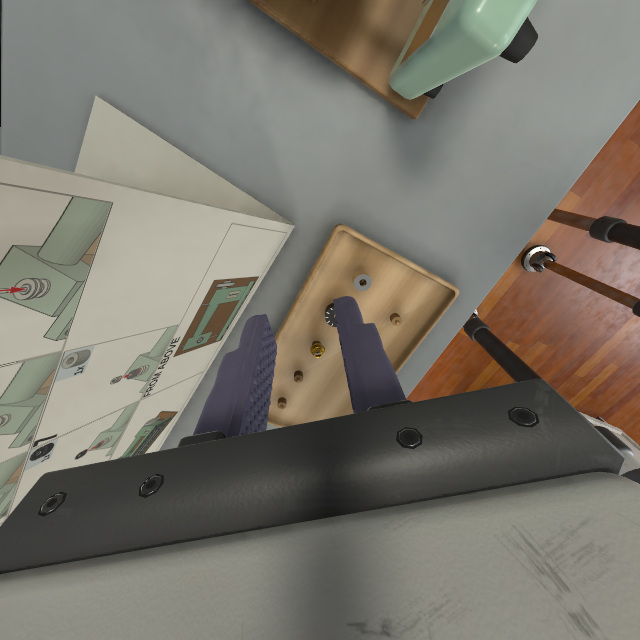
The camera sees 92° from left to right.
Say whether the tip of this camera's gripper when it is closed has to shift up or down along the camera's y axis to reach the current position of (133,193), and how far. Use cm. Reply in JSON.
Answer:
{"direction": "up", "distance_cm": 6.4}

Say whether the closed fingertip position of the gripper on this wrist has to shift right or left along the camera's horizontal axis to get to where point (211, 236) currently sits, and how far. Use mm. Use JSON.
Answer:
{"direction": "left", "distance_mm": 70}

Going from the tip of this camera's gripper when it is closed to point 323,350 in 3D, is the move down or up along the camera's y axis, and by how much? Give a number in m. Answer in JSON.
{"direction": "down", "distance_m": 0.034}

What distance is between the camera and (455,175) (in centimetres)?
30.0

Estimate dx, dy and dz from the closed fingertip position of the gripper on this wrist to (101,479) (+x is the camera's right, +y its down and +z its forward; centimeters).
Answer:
(-3.7, 3.1, -8.9)

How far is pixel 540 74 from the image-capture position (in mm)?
265

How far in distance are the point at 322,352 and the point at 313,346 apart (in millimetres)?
13

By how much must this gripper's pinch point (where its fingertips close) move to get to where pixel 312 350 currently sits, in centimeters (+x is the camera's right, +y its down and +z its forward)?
(-0.1, 3.4, 21.1)

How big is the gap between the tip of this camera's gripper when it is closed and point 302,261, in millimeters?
193

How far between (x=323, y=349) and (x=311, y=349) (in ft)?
0.047

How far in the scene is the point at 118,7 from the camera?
0.766ft

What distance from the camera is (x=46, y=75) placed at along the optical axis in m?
0.250

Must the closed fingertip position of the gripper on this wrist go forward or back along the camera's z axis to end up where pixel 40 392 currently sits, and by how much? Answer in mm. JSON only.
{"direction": "forward", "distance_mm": 40}

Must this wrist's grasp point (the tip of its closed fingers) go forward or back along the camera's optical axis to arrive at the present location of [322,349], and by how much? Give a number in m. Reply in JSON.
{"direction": "forward", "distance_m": 0.211}

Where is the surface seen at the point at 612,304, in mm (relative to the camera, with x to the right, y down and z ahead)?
(1172, -62, 1237)

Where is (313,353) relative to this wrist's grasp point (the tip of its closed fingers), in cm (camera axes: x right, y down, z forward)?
(0.0, 3.8, 20.9)

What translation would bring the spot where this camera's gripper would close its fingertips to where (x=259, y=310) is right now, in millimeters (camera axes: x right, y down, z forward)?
(-62, -13, 206)

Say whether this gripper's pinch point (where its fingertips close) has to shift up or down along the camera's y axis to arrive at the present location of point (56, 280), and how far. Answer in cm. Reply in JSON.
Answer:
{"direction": "up", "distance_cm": 2.1}

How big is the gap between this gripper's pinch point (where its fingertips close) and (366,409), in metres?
0.076
